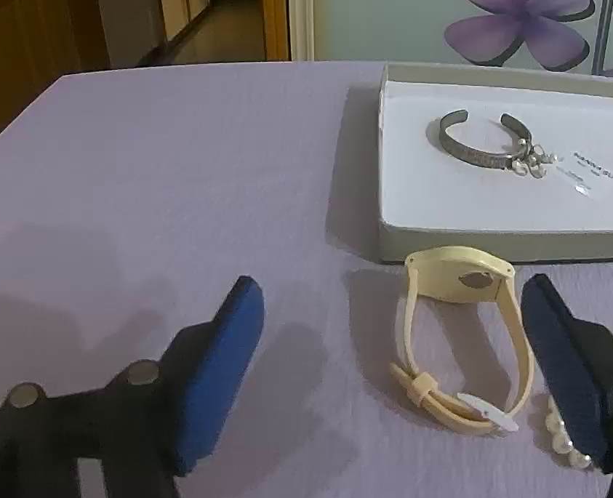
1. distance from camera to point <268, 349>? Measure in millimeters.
197 millimeters
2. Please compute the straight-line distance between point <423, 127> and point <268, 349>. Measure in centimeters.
20.2 centimeters
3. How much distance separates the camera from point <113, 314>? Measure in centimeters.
21.5 centimeters
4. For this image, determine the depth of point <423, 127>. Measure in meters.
0.309 meters
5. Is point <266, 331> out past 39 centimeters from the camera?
No
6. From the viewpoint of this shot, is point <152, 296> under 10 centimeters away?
No
